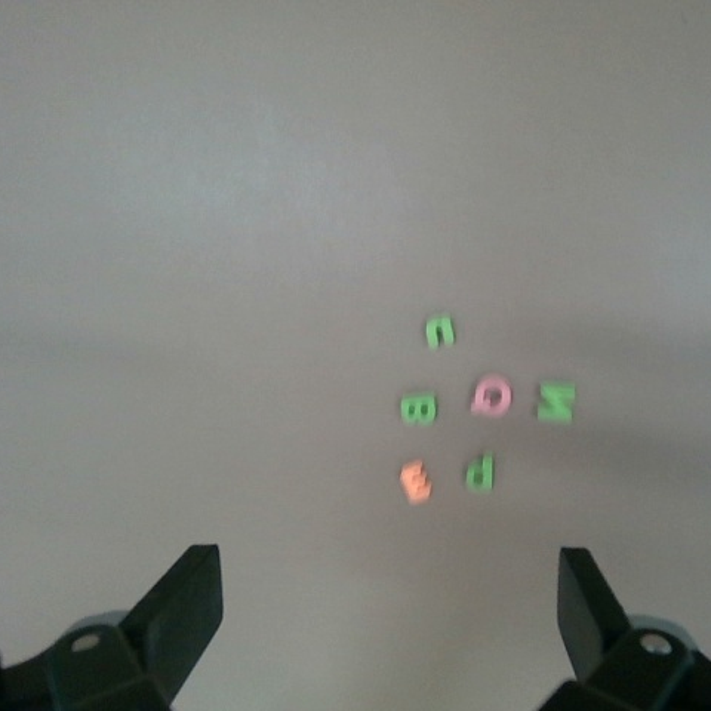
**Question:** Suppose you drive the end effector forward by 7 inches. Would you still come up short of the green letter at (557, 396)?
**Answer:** yes

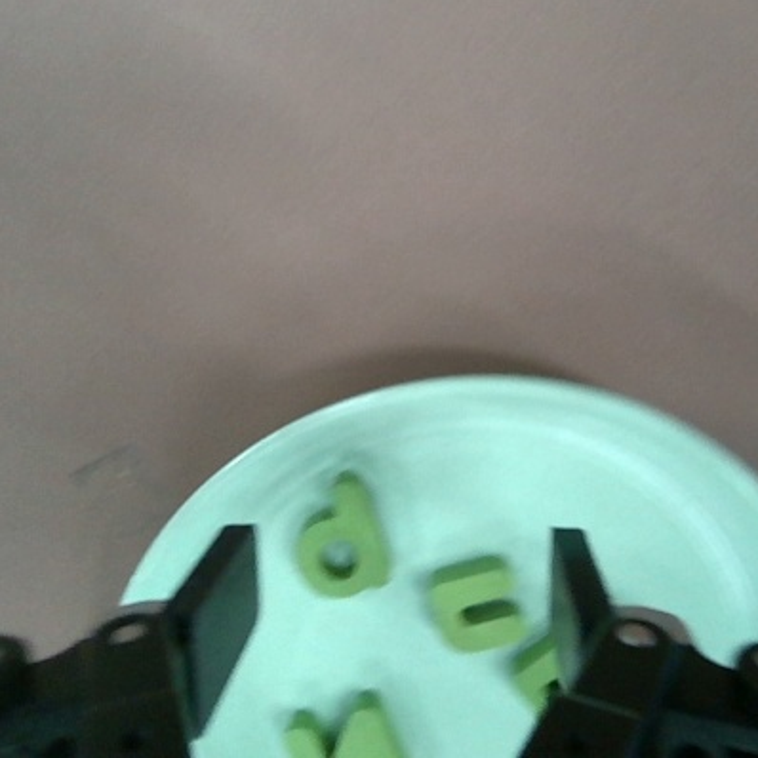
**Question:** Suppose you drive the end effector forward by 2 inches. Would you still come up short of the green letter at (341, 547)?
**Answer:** no

